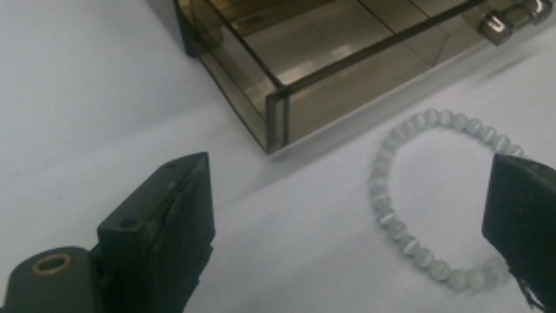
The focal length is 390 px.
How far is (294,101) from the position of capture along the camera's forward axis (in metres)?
0.115

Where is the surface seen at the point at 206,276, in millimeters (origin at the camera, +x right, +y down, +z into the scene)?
(-21, 36, 115)

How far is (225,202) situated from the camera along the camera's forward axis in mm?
129

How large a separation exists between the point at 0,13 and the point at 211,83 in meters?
0.102

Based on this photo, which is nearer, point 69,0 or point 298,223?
point 298,223

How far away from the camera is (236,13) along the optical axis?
17.6cm

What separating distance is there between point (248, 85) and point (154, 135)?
0.041m

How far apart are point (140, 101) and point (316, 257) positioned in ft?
0.292

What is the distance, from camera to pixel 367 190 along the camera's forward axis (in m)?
0.130

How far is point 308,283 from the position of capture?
11.3 cm

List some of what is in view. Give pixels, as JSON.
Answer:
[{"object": "dark see-through plastic drawer box", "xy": [351, 30]}]

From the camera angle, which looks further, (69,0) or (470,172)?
(69,0)

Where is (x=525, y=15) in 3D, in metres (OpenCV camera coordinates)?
(0.100, -0.058, 0.149)

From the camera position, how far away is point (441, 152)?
138 millimetres

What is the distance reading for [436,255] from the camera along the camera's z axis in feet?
0.384

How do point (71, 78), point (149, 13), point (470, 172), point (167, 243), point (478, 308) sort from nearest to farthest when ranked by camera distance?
point (167, 243) < point (478, 308) < point (470, 172) < point (71, 78) < point (149, 13)

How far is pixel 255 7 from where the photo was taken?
178mm

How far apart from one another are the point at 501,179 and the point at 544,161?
2.87 inches
